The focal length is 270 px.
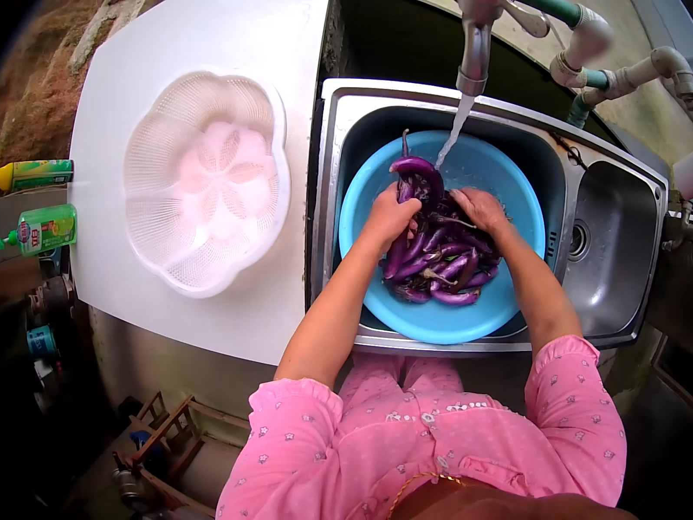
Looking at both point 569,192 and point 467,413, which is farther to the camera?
point 569,192

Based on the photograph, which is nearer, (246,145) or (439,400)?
(439,400)

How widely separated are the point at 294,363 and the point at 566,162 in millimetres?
513

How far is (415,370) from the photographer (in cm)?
57.2

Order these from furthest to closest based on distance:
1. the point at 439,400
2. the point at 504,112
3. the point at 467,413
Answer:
the point at 504,112
the point at 439,400
the point at 467,413

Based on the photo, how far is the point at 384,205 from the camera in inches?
14.52

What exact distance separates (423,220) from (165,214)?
0.465 meters

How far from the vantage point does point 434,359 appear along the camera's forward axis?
57.2 centimetres

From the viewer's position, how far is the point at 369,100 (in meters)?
0.345

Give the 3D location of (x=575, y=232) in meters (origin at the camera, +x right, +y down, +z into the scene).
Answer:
(0.592, -0.070, 0.500)

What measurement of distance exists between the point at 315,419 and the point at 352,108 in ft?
1.325

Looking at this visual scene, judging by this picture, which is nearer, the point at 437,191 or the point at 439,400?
the point at 439,400

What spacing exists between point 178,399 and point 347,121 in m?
1.958

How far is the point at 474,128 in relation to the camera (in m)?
0.403

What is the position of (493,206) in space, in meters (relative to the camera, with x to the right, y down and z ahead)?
(0.258, -0.094, 0.413)

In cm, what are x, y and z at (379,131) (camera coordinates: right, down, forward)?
(5.3, -21.5, 40.8)

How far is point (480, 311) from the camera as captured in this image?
446 mm

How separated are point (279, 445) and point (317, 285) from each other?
0.829ft

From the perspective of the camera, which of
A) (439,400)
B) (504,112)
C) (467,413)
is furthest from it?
(504,112)

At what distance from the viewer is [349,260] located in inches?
13.42

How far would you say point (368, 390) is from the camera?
1.659ft

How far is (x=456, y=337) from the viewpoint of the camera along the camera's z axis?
411mm

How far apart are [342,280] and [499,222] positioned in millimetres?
279
